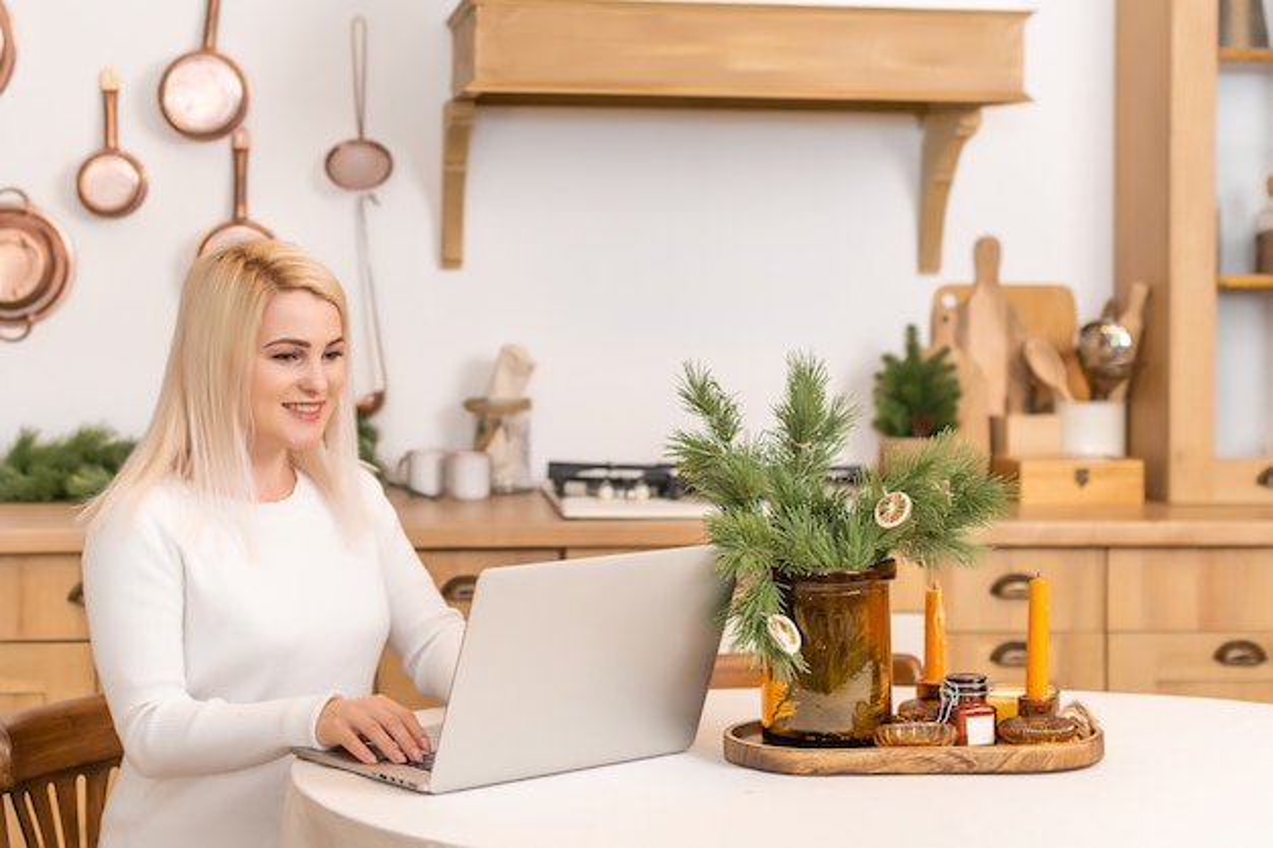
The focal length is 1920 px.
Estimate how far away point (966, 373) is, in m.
3.713
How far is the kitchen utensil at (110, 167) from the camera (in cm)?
361.3
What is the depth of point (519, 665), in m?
1.721
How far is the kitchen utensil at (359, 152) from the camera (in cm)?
367.2
